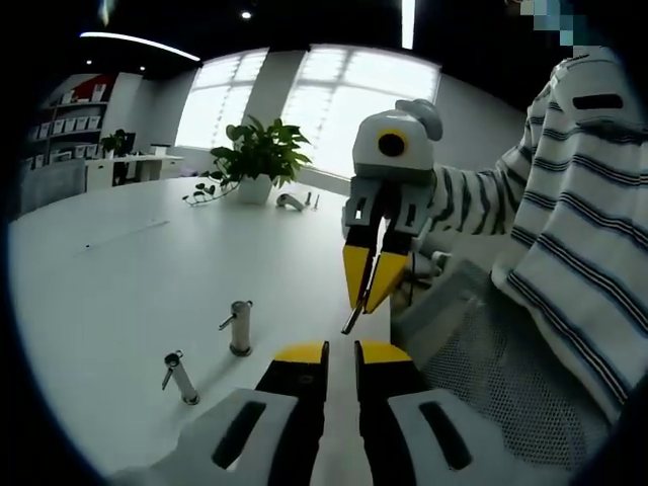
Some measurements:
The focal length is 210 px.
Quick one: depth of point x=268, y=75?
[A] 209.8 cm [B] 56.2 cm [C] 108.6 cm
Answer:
A
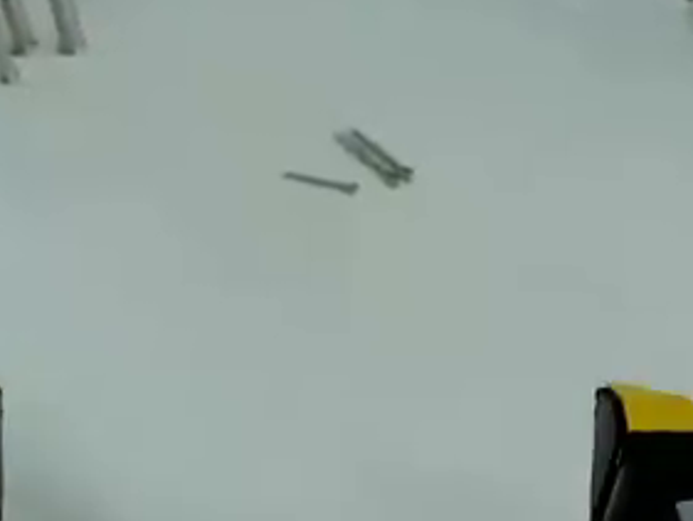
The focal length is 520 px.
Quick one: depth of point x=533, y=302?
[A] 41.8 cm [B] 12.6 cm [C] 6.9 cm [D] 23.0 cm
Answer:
D
